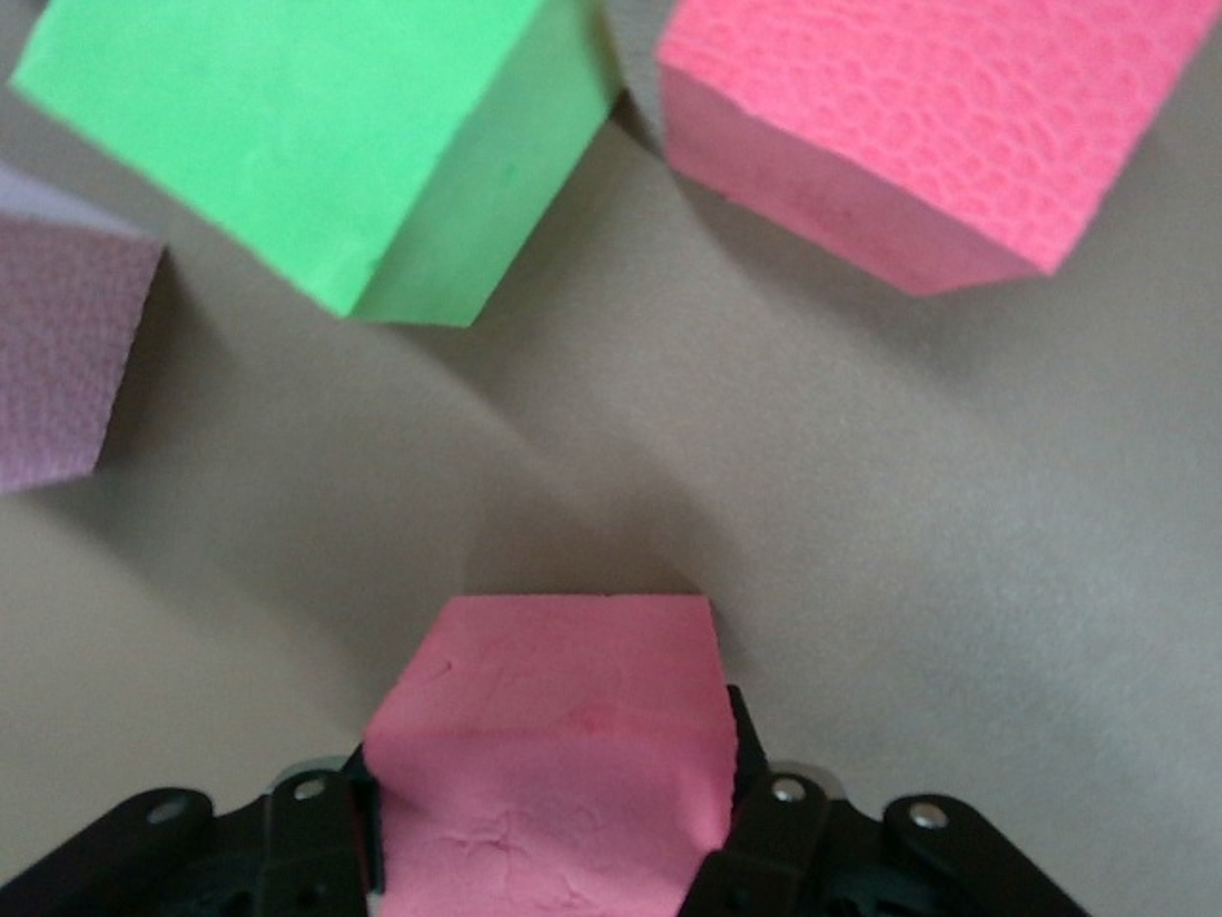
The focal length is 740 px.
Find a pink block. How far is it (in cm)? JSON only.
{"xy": [944, 142], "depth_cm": 9.4}
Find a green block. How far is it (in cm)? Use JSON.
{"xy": [384, 144], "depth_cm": 10.2}
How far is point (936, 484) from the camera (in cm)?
16.1
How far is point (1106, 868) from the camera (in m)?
0.173
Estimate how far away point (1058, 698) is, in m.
0.167
